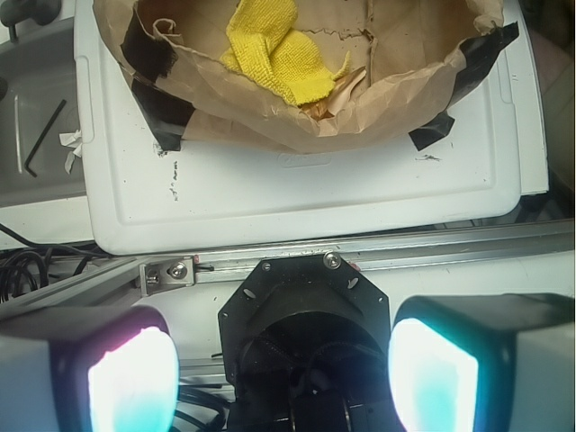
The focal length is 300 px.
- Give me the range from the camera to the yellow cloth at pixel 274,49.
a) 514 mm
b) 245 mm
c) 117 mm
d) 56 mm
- b
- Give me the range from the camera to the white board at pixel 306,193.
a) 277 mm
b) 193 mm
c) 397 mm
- a
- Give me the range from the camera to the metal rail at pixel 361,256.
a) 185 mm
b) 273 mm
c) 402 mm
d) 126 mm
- b
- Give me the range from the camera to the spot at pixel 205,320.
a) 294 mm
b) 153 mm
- a
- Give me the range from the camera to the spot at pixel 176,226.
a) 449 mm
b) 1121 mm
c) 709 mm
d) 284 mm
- d
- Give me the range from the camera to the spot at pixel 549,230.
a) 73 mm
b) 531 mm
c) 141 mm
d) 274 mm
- d
